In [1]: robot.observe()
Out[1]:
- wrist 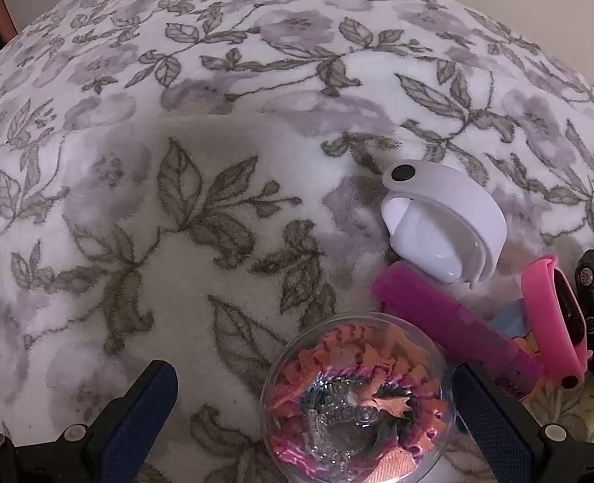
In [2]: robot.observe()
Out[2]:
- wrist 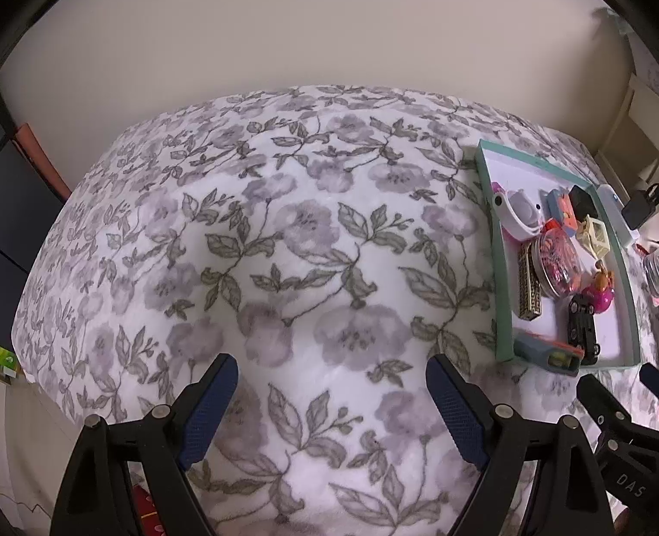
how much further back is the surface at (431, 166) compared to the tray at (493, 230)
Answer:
2.8 inches
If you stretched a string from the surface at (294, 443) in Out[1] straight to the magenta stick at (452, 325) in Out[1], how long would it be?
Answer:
2.9 inches
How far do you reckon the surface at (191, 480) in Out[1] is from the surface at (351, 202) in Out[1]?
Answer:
5.8 inches
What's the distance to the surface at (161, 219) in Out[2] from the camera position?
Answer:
11.9 inches
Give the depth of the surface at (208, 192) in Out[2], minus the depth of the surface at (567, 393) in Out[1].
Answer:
8.0 inches
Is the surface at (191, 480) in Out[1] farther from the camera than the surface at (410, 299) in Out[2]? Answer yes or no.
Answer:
no
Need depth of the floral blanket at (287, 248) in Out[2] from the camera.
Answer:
10.3 inches
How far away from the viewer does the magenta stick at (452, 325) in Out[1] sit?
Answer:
4.4 inches
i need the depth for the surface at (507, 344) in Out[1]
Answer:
3.8 inches
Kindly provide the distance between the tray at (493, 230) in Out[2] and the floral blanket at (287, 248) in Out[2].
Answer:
8.4 inches
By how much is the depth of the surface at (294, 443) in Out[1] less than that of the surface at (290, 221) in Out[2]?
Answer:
7.3 inches
